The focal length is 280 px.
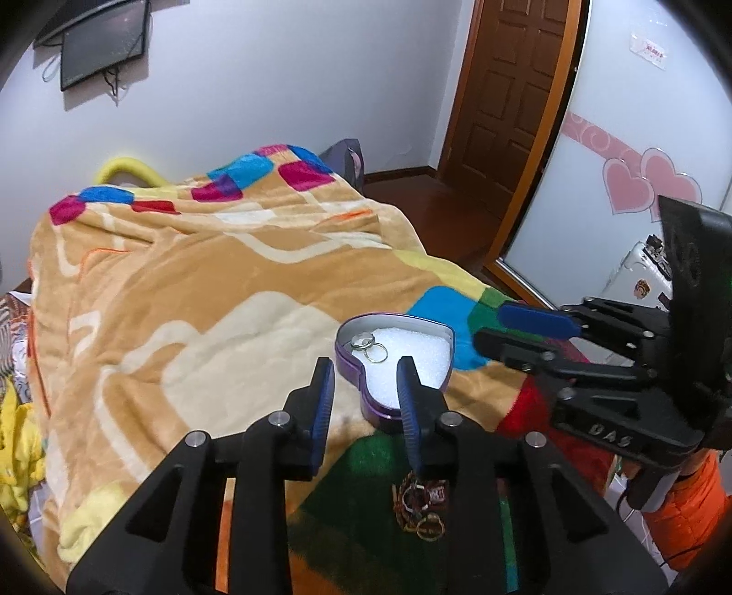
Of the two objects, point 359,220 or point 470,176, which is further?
point 470,176

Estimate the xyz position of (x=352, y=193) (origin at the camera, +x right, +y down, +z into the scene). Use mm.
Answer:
(-32, -233, 618)

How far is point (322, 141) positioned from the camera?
1.396 metres

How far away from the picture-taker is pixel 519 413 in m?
0.201

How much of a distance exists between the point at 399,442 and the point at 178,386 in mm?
189

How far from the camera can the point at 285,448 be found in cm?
7.1

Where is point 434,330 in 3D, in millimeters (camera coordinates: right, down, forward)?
(60, 31, 242)

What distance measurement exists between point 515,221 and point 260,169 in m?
1.009

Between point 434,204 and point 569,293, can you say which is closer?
point 569,293

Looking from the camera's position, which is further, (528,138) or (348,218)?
(528,138)

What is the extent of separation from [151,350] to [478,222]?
1.813 metres

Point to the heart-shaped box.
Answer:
(393, 361)

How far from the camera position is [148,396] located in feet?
0.579

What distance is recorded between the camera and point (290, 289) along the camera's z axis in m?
0.288

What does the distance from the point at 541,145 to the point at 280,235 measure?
101.4cm

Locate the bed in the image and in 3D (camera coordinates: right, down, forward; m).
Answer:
(192, 293), at (-0.176, -0.002, 0.246)

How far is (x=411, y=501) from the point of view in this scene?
0.505ft

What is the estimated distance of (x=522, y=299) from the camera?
117.2 cm

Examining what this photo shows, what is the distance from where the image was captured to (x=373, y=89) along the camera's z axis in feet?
4.333
